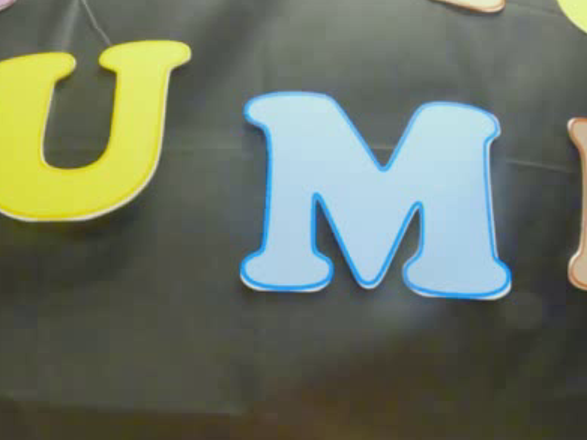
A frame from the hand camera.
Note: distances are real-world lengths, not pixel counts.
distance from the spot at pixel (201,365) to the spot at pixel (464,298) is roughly 40.8cm
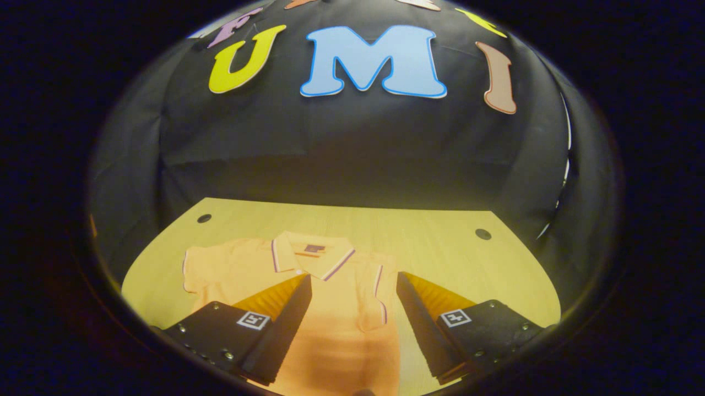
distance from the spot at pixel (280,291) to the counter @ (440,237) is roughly 38.6cm
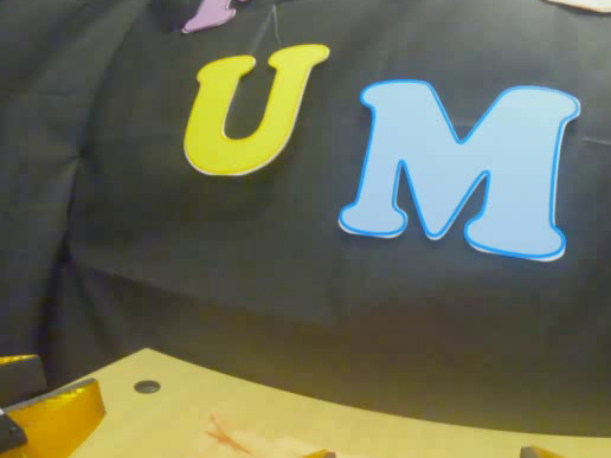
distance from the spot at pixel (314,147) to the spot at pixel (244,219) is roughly 18.7cm
